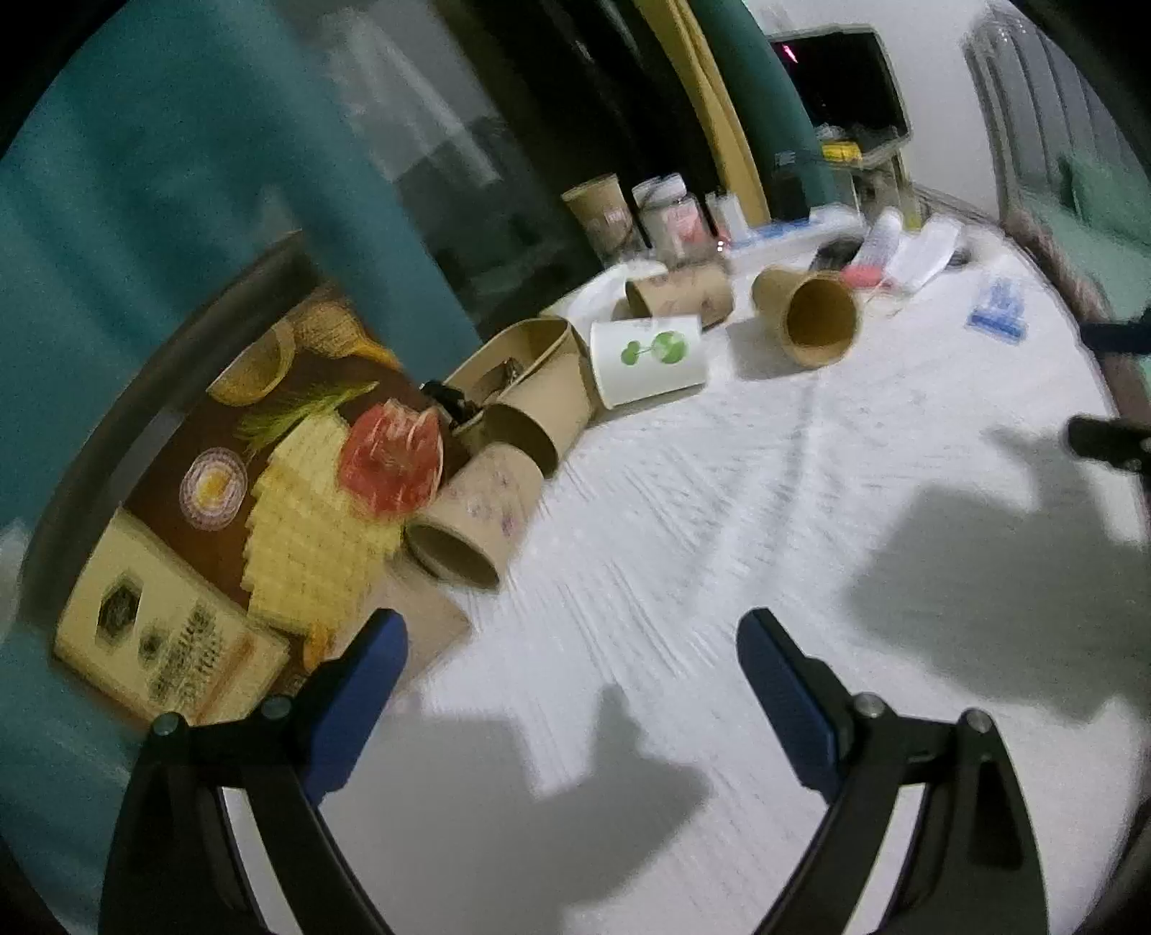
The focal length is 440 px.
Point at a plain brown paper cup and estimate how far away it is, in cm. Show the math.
Pixel: (541, 417)
Edges: (516, 384), (583, 429)
Span in the image = √((583 - 516)² + (429 - 384)²) = 81 px
True span ≈ 6.2 cm
Distance from the camera = focal length · true span / span in the image = 440 · 6.2 / 81 = 33.7 cm
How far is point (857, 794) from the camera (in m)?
0.047
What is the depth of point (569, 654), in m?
0.234
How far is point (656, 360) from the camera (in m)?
0.311
